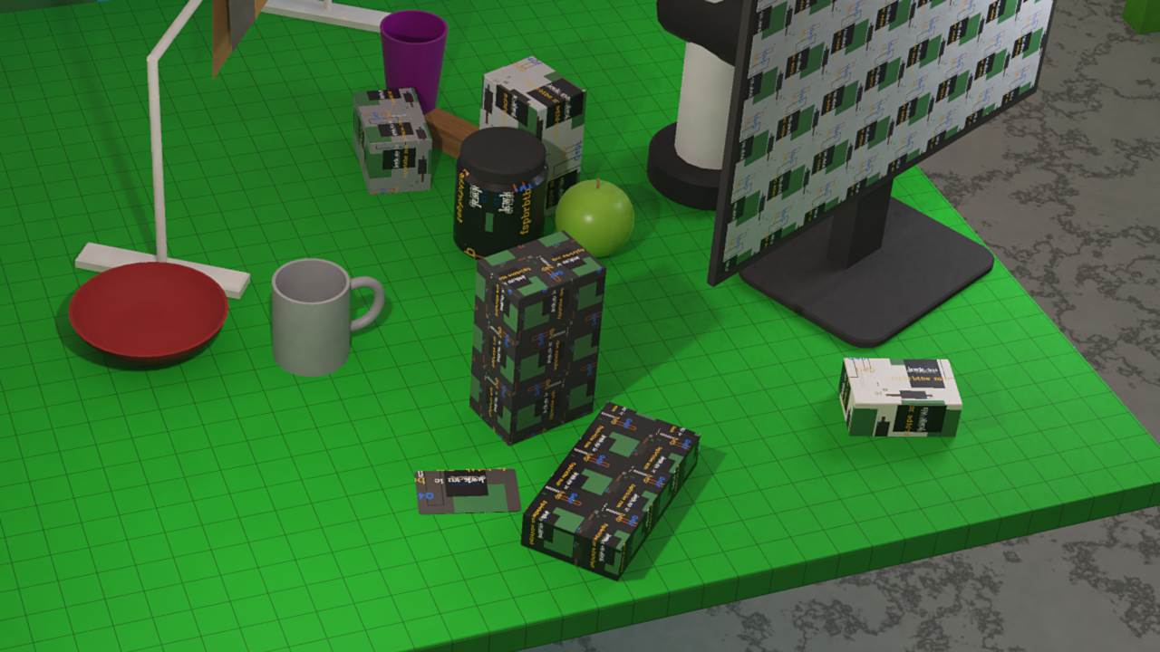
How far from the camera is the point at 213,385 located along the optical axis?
2004 mm

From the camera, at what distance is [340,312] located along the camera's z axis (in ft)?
6.55

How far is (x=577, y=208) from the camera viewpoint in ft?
7.07

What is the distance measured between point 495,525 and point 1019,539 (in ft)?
5.14

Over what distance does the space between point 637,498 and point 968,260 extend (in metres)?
0.52

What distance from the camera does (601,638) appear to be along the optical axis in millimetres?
3061

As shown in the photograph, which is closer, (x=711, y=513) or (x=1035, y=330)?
(x=711, y=513)

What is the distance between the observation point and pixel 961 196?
397.8 centimetres

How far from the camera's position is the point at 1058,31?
14.654 feet

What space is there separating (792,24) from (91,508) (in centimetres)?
70.1

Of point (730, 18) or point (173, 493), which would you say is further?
point (730, 18)

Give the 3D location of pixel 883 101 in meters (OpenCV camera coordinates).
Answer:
(0.275, -0.203, 2.067)

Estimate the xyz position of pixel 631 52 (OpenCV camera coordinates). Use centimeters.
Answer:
(5.6, -30.2, 250.9)

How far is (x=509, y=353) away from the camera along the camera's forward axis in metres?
1.91

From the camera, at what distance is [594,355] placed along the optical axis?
1.97 metres

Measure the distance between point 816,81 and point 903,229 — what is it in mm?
337

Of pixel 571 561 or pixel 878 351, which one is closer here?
pixel 571 561
